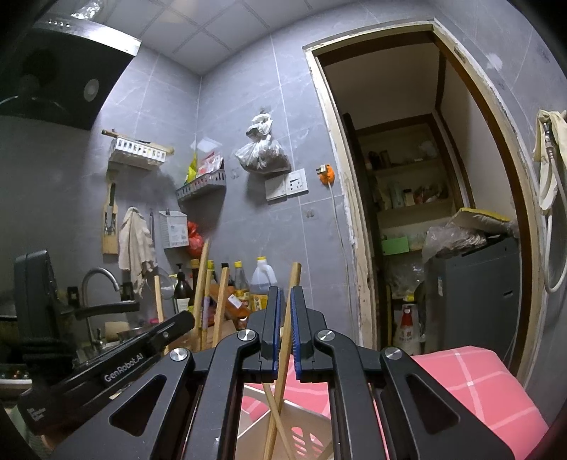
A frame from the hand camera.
Pixel <230, 53> sits 1.04 metres from the camera.
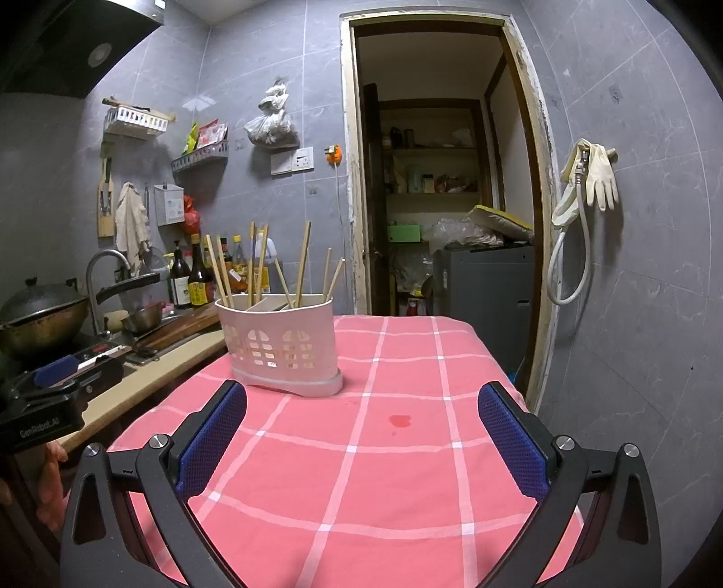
Pixel <412, 335> sits 0.54 metres from the camera.
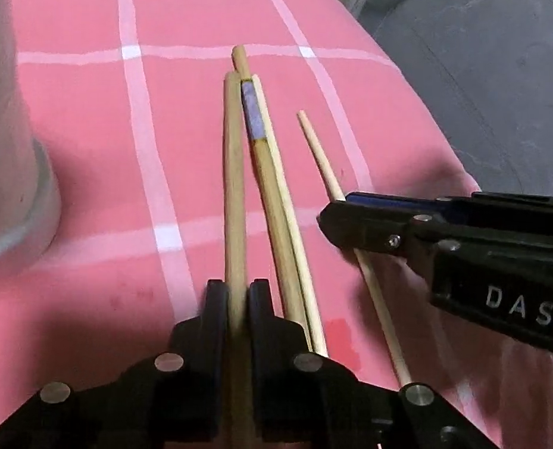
Pixel <421, 236> sits 0.11 metres from the camera.
